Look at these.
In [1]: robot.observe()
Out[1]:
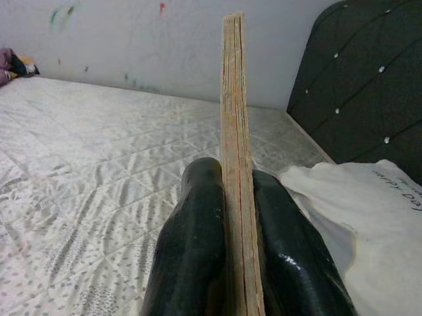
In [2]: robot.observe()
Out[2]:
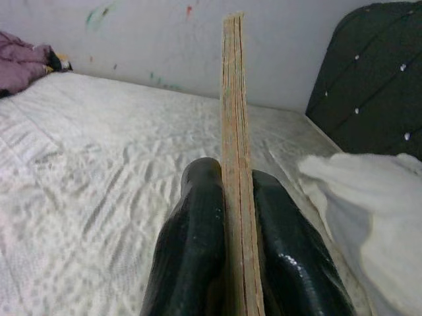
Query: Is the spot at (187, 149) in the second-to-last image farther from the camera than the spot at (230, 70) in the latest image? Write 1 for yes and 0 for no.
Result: 1
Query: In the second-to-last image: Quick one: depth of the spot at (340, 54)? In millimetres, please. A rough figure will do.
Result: 1029 mm
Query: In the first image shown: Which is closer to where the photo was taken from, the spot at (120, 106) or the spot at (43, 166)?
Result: the spot at (43, 166)
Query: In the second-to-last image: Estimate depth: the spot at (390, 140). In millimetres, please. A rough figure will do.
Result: 776 mm
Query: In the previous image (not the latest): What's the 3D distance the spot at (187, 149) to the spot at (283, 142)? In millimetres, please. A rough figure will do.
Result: 421 mm
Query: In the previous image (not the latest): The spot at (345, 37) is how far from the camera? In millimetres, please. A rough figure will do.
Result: 1007 mm
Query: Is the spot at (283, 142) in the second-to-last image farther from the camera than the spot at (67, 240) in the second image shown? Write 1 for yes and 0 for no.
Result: 1
